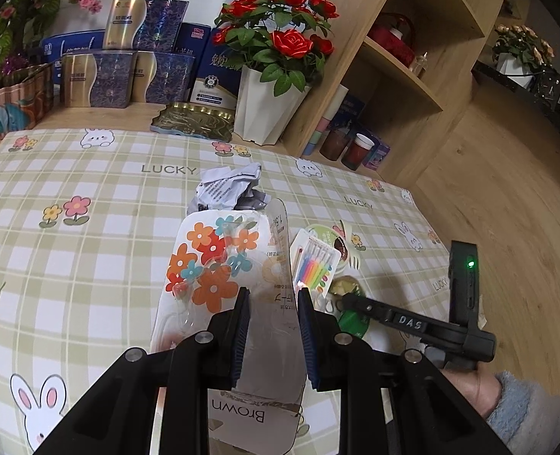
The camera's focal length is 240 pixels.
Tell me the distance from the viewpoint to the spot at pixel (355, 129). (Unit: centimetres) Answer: 86.5
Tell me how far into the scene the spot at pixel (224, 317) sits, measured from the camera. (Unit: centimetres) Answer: 9.2
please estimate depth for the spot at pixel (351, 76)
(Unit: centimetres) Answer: 76.2
